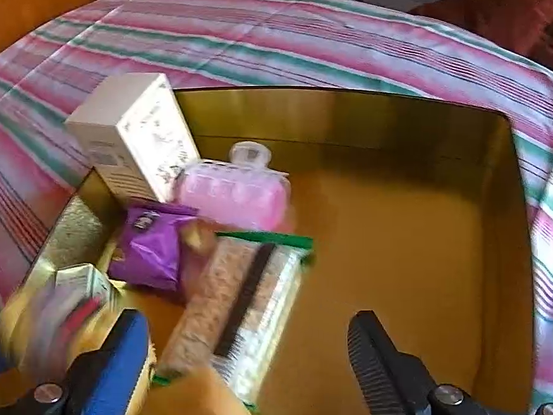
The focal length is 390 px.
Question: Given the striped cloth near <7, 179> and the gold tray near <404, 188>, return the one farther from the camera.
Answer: The striped cloth

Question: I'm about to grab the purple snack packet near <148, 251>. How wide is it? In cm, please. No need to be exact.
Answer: 4 cm

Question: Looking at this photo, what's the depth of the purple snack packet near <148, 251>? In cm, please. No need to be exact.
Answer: 23 cm

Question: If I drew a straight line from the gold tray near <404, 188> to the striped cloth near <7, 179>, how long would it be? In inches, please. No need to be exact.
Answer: 16 in

